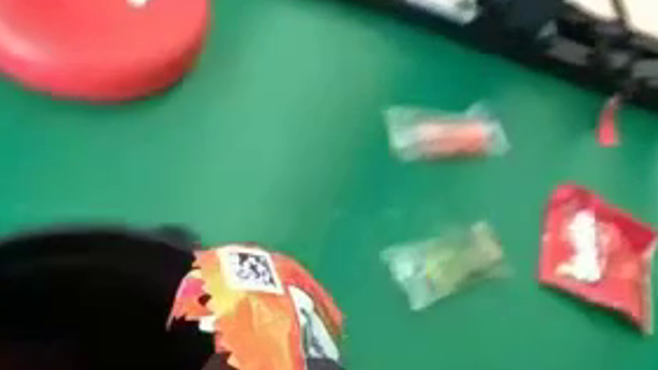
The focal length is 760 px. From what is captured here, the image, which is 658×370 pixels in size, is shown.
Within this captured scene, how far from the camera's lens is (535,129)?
541 mm

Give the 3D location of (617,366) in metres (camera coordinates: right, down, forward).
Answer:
(0.156, 0.100, 0.436)

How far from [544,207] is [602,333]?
0.086m

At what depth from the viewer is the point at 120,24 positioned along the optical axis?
405 mm

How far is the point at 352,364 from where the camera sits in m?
0.364

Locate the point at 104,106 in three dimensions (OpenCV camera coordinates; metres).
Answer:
(-0.120, -0.042, 0.398)

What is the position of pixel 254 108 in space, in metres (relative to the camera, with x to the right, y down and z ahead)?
(-0.044, -0.043, 0.443)

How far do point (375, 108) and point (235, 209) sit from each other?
0.135m

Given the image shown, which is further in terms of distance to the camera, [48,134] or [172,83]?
[172,83]

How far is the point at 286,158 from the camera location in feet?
1.410

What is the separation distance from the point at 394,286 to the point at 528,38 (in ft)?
0.816

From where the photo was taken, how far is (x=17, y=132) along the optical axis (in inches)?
14.40

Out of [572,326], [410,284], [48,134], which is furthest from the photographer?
[572,326]

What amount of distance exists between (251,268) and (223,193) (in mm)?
293

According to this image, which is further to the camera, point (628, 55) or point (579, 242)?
point (628, 55)

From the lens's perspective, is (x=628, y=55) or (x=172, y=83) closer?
(x=172, y=83)

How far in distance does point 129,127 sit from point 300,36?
5.90 inches

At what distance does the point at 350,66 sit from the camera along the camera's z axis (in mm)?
503

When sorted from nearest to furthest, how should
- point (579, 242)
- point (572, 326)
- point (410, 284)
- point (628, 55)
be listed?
point (410, 284) → point (572, 326) → point (579, 242) → point (628, 55)

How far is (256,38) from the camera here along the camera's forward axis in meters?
0.483

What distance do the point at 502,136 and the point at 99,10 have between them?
10.29 inches

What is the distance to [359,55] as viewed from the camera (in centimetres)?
51.4

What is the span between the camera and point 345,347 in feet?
1.208
